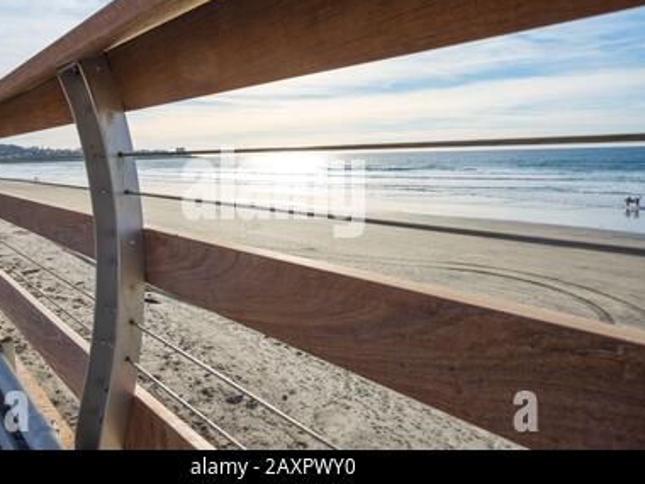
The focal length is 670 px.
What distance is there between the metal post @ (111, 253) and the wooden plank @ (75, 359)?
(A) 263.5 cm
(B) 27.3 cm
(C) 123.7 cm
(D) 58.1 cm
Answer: (D) 58.1 cm
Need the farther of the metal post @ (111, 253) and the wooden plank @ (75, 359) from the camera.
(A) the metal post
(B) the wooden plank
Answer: (B) the wooden plank
